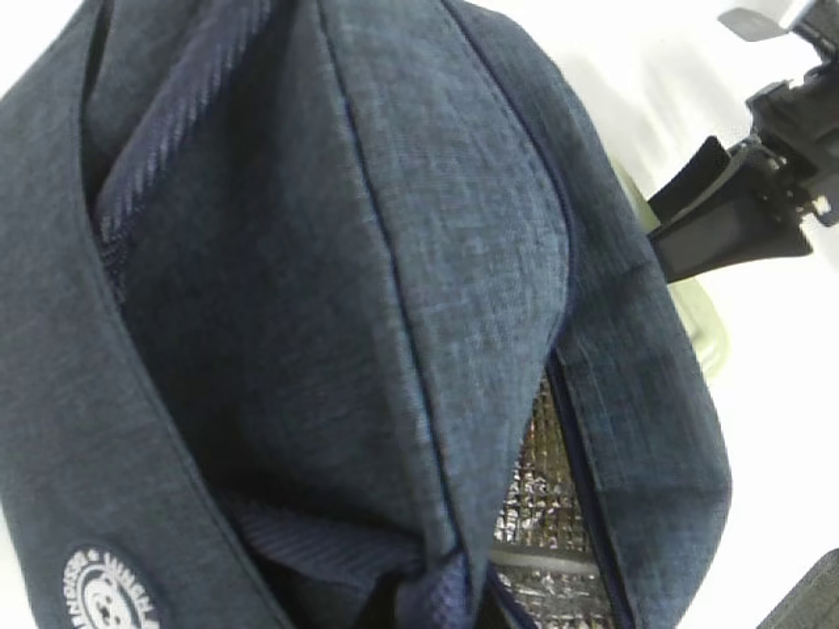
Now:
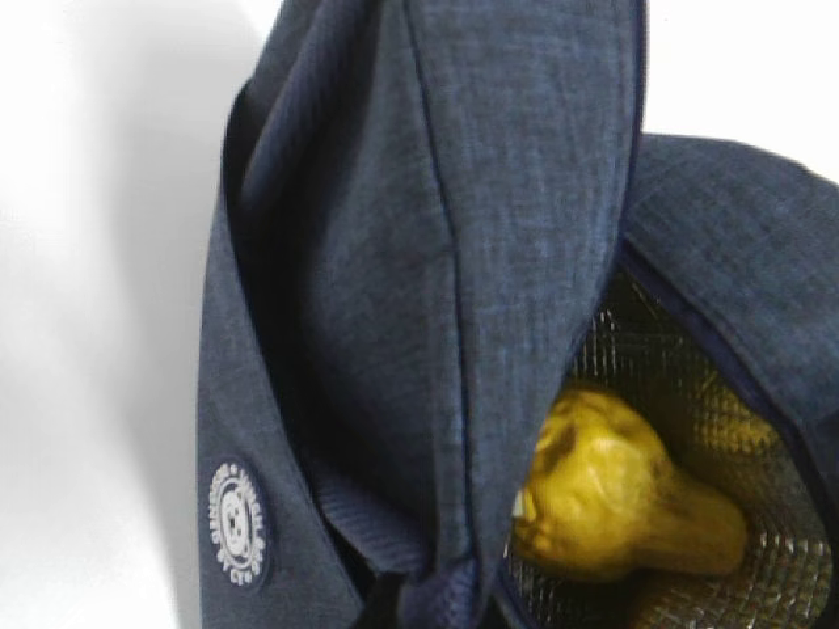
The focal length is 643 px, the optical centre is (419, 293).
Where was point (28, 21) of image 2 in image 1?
out of view
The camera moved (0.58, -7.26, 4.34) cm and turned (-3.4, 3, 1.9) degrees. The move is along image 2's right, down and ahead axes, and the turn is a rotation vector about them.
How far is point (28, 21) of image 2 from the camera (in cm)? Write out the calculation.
Same point in image 1: out of view, so can't triangulate
Estimated depth ≈ 26.2 cm
